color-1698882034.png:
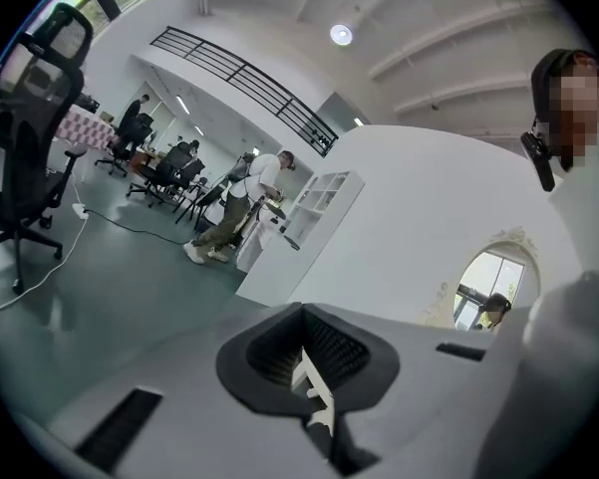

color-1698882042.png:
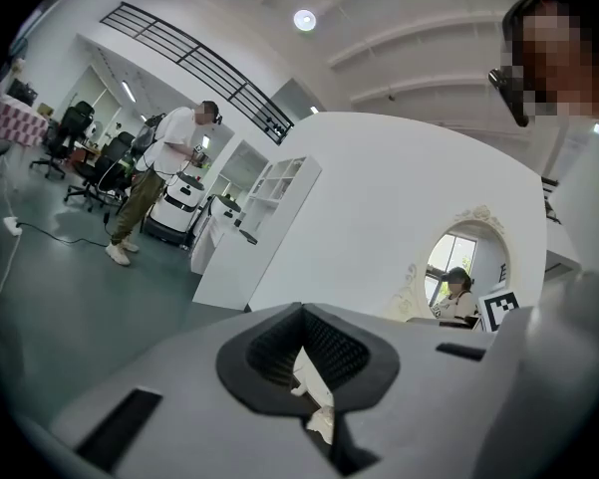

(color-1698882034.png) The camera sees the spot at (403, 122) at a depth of 4.01 m.
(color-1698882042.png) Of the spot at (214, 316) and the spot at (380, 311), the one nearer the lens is the spot at (380, 311).
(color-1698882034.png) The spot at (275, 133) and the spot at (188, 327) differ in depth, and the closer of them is the spot at (188, 327).
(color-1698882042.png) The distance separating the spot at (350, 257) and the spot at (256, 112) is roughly 4.01 m.
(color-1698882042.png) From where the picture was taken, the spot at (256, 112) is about 2.90 m away.
